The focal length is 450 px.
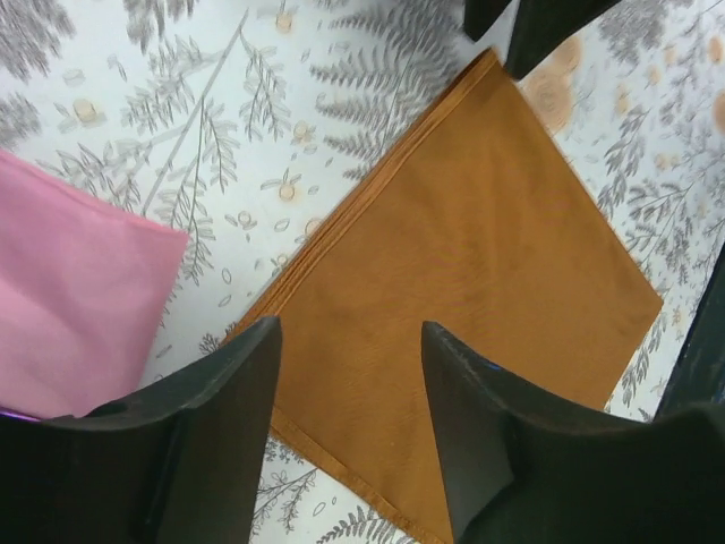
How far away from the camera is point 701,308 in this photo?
389 millimetres

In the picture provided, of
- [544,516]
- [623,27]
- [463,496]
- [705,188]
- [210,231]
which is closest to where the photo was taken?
[544,516]

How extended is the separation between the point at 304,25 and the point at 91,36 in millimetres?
102

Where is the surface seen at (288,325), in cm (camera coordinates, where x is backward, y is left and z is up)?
(-23.3, 3.4, -2.6)

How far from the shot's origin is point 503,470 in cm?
7.0

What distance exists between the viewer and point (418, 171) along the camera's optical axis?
0.861 ft

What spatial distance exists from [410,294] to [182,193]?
0.135 m

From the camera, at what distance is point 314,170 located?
0.781 ft

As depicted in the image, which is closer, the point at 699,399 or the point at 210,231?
the point at 210,231

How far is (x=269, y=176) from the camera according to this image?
22.9 centimetres

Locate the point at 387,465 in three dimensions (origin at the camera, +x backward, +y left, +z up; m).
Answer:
(-0.257, -0.020, -0.110)

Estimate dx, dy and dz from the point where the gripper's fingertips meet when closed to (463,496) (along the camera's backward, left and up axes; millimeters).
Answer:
(54, -25, -30)

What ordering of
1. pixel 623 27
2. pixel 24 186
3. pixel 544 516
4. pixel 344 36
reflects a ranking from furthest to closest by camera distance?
1. pixel 623 27
2. pixel 344 36
3. pixel 24 186
4. pixel 544 516

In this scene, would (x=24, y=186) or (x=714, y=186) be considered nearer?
(x=24, y=186)

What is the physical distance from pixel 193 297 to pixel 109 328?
0.041m

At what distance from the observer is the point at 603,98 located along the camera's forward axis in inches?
12.99

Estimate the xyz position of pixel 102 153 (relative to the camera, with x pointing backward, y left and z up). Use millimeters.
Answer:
(-198, 113, 55)

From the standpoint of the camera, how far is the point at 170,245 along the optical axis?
191 mm

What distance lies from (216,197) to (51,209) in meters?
0.070

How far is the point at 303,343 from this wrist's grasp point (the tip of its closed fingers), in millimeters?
93

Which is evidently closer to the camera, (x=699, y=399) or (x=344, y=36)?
(x=344, y=36)

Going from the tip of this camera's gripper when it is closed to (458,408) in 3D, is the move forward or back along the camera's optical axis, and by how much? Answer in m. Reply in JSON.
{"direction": "back", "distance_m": 0.050}

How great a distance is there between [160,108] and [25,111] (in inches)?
2.10

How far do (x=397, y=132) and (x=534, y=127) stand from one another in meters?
0.100

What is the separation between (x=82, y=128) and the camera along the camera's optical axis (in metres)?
0.194

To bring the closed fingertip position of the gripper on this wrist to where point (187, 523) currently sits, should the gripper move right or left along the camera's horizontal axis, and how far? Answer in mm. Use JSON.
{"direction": "left", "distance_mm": 26}

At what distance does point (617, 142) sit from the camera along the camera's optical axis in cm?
33.7
